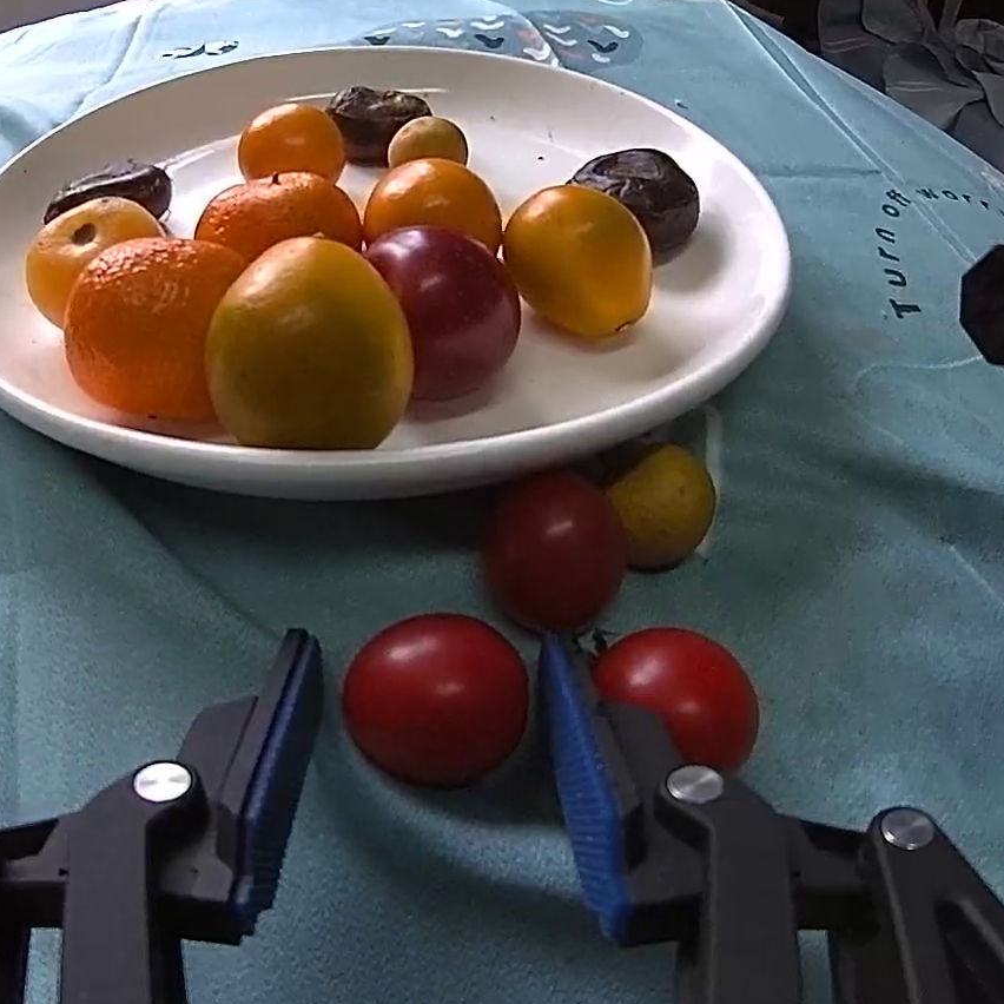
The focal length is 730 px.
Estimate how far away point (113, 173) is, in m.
0.208
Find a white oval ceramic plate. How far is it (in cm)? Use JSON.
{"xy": [665, 410], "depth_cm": 13.2}
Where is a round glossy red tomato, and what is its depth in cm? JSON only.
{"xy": [435, 715], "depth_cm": 10.5}
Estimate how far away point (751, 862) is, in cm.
6.2
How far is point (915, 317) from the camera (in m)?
0.213
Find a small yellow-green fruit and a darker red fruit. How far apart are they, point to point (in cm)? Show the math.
Small yellow-green fruit: at (664, 504), depth: about 14.1 cm
Darker red fruit: at (553, 566), depth: about 12.8 cm
Offset in the image plane: about 2.7 cm
Depth offset = 14.1 - 12.8 = 1.3 cm
Total distance = sqrt(offset in the image plane^2 + depth offset^2) = sqrt(2.7^2 + 1.3^2) = 3.0 cm
